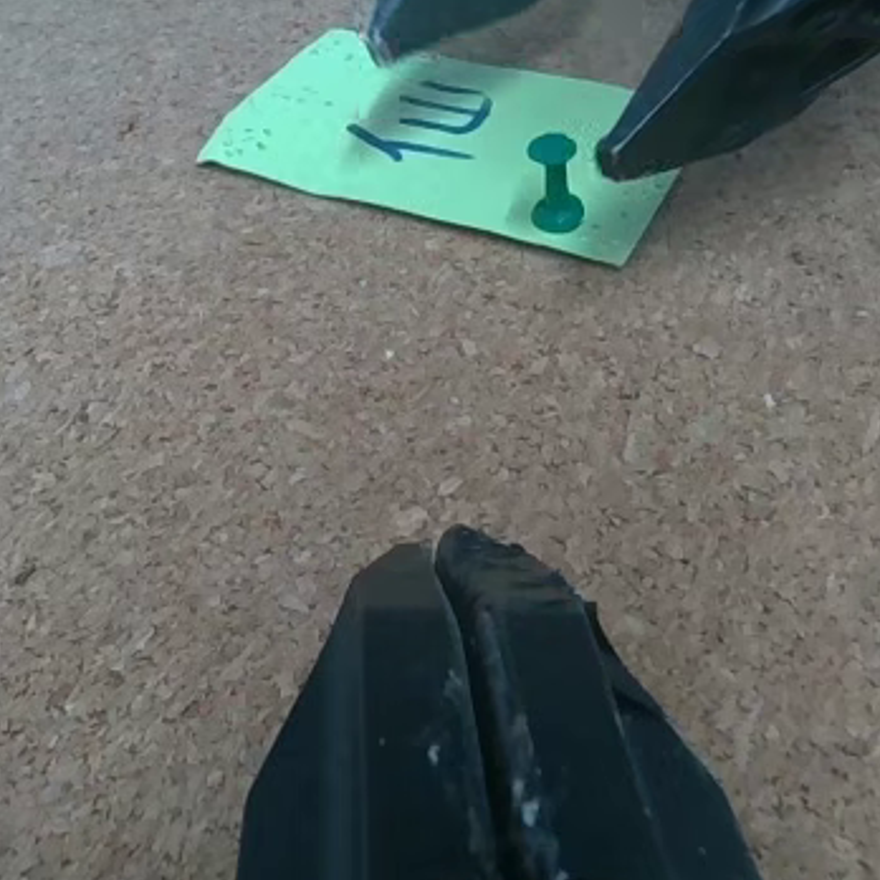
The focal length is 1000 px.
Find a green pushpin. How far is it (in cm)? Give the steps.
Position in the image: (557, 216)
Opposite edges: (554, 132), (558, 233)
Size in the image = √((558 - 554)² + (233 - 132)²) = 101 px
Physical size ≈ 1.4 cm
Distance from the camera = focal length · physical size / size in the image = 1000 · 1.4 / 101 = 13.9 cm
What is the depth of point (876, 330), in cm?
13.0
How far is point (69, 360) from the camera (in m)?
0.136
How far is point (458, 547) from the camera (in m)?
0.099
